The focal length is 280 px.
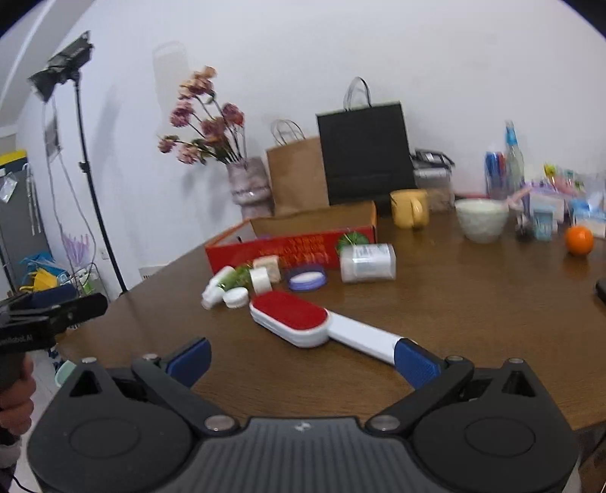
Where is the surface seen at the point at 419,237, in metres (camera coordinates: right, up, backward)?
(0.243, 0.075, -0.556)

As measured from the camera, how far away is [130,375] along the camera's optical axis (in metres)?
0.075

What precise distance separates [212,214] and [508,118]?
3.758ft

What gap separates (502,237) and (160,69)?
1384mm

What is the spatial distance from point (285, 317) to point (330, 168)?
0.576 meters

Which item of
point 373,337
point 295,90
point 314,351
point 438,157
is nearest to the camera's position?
point 373,337

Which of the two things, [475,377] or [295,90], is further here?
[295,90]

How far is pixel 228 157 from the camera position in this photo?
33.26 inches

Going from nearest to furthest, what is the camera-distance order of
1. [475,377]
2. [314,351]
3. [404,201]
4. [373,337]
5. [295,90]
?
[475,377]
[373,337]
[314,351]
[404,201]
[295,90]

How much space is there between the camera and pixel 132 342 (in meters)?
0.381

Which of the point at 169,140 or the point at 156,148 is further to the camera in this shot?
the point at 156,148

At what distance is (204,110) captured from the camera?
89.2cm

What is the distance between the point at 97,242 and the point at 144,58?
1.185 meters

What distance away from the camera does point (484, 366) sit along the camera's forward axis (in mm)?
215

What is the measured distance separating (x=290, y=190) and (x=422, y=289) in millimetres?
621

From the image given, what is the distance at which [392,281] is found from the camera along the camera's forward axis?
404 mm

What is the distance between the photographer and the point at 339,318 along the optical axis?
0.304 meters

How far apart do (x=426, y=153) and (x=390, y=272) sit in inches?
19.81

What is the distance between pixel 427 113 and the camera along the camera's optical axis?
68.8 cm

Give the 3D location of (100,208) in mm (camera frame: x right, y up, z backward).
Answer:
(-1226, 391, -1344)

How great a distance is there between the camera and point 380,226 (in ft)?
2.244

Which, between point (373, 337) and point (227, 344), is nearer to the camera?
point (373, 337)

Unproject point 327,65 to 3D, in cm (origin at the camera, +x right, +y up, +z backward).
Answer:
(7.5, 65.7, -71.3)
